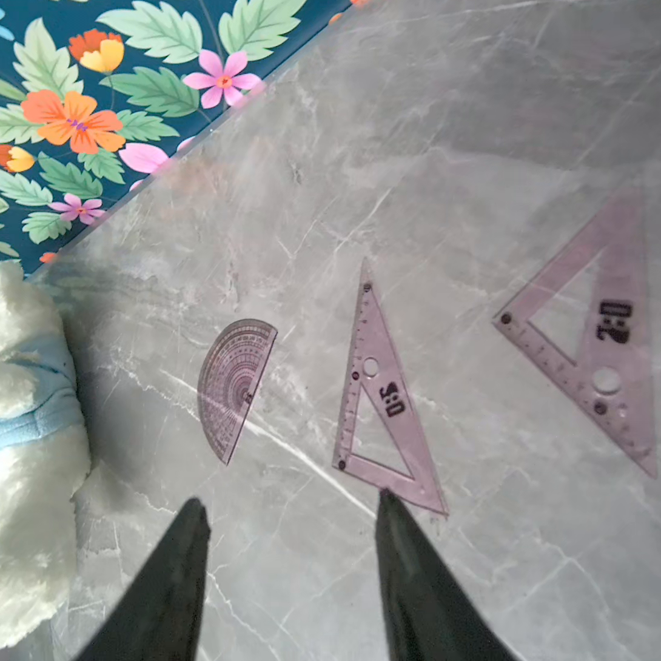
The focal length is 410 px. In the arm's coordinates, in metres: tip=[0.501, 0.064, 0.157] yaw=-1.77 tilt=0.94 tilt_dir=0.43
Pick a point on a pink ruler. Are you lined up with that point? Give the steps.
Pink ruler: pixel (603, 379)
Going straight down, the gripper lands at: (462, 456)
Gap right in the image: about 0.061 m
Gap up in the image: about 0.034 m
Image right, in the arm's axes = (cos(yaw), sin(yaw)) = (cos(-1.77), sin(-1.77)) = (-0.198, -0.980)
Image up, in the arm's axes = (-sin(yaw), cos(yaw)) = (0.980, -0.198)
Move = gap right * image right + gap up * image up = 0.061 * (-0.198, -0.980) + 0.034 * (0.980, -0.198) = (0.021, -0.067) m
Target = tip + move = (0.501, 0.064) + (0.021, -0.067) = (0.522, -0.003) m
Length of the move = sqrt(0.021^2 + (-0.067)^2) = 0.070 m
Lined up (within 0.02 m)? 0.070 >= 0.02, so no
